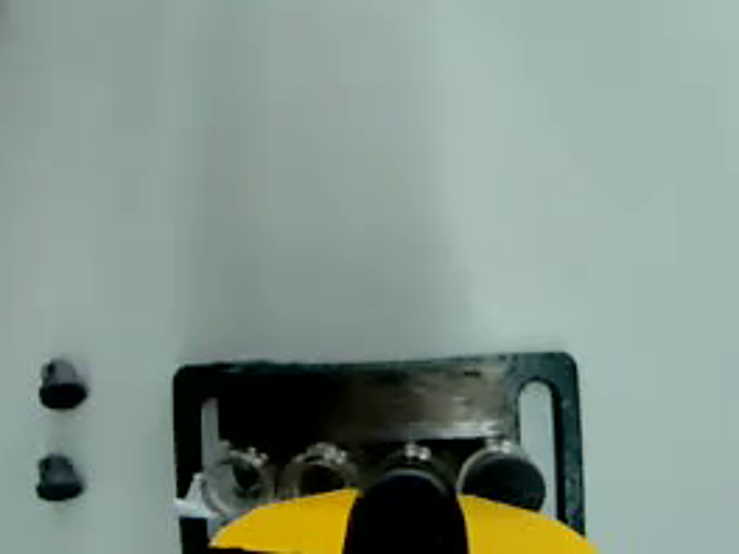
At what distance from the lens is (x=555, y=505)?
184mm

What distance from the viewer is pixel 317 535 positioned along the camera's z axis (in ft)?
0.293

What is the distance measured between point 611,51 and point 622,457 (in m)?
0.155

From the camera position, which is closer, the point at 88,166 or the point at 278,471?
the point at 278,471

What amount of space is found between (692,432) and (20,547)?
0.261 metres

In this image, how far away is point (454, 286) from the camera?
0.655ft

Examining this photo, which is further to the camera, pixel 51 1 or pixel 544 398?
pixel 51 1

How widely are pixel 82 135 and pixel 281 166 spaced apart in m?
0.089

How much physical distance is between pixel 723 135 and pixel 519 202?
92 millimetres

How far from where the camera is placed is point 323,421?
152 millimetres

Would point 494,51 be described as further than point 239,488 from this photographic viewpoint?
Yes

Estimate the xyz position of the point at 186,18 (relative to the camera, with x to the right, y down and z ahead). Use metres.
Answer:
(-0.079, -0.108, 0.226)

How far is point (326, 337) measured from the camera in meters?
0.200

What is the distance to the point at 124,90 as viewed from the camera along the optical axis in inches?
8.74

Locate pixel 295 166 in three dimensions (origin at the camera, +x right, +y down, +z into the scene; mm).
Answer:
(-27, -40, 211)

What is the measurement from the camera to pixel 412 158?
0.683 ft

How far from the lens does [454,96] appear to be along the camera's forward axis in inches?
8.30
